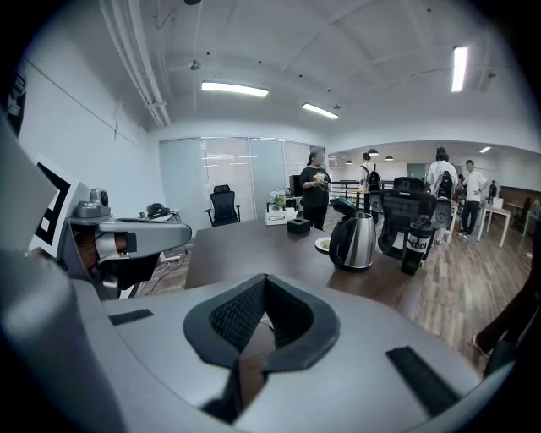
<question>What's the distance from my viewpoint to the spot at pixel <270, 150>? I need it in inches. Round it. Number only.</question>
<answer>134</answer>
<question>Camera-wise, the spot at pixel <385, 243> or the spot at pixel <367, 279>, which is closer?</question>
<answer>spot at pixel <367, 279></answer>
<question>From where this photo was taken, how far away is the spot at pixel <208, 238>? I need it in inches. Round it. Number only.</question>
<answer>33</answer>
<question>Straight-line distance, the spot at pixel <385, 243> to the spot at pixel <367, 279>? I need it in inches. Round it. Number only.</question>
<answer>42</answer>
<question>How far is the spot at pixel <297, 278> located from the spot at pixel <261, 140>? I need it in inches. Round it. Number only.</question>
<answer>142</answer>
